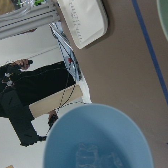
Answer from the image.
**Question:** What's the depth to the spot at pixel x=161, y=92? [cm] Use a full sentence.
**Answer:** From where the picture was taken, the spot at pixel x=161, y=92 is about 26.5 cm away.

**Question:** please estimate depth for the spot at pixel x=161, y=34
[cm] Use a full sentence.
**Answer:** In this image, the depth of the spot at pixel x=161, y=34 is roughly 21.7 cm.

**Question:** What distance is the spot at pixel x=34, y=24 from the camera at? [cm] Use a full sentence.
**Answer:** The spot at pixel x=34, y=24 lies at roughly 55.5 cm from the camera.

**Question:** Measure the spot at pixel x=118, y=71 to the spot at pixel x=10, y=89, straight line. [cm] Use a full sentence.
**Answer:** The spot at pixel x=118, y=71 and the spot at pixel x=10, y=89 sit about 98.7 cm from each other.

